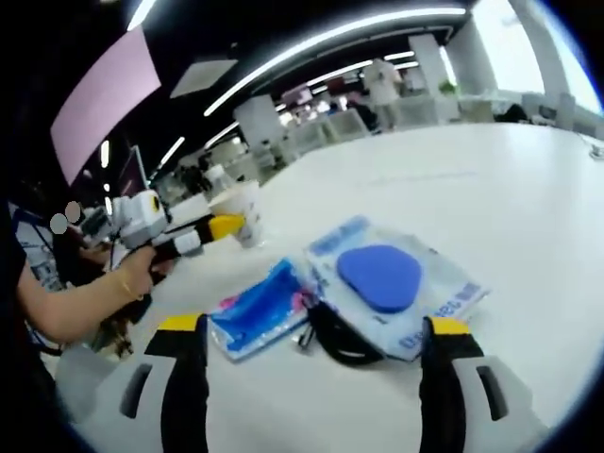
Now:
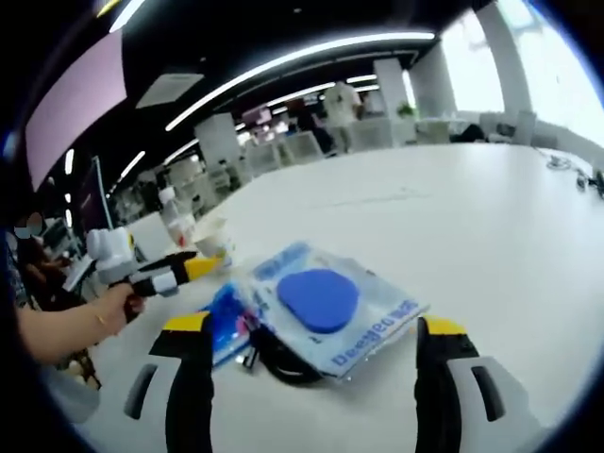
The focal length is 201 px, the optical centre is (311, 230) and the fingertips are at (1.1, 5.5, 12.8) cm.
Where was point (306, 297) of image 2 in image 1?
[368, 274]
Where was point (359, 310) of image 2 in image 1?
[423, 291]
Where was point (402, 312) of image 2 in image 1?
[467, 295]
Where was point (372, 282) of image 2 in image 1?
[435, 261]
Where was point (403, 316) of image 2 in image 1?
[469, 299]
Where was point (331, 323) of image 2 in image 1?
[396, 302]
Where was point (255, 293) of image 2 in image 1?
[313, 268]
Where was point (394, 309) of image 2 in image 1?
[459, 290]
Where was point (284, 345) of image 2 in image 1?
[345, 325]
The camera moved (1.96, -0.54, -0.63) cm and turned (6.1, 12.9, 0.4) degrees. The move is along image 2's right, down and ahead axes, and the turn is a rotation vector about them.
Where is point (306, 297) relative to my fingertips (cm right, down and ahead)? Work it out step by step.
In image 1: (368, 274)
Lens distortion: too large to triangulate
Depth ≈ 20.0 cm
Right of the camera ≈ -0.5 cm
Down from the camera ≈ 7.0 cm
From the fingertips = (right, down, depth) - fingertips = (-0.5, 7.0, 20.0) - (1.1, 5.5, 12.8) = (-1.6, 1.5, 7.2) cm
Between the fingers? no
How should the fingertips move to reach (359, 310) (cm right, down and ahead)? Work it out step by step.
In image 1: (423, 291)
Lens distortion: too large to triangulate
Depth ≈ 16.4 cm
Right of the camera ≈ 4.2 cm
Down from the camera ≈ 7.1 cm
From the fingertips = (right, down, depth) - fingertips = (4.2, 7.1, 16.4) - (1.1, 5.5, 12.8) = (3.1, 1.6, 3.6) cm
Between the fingers? no
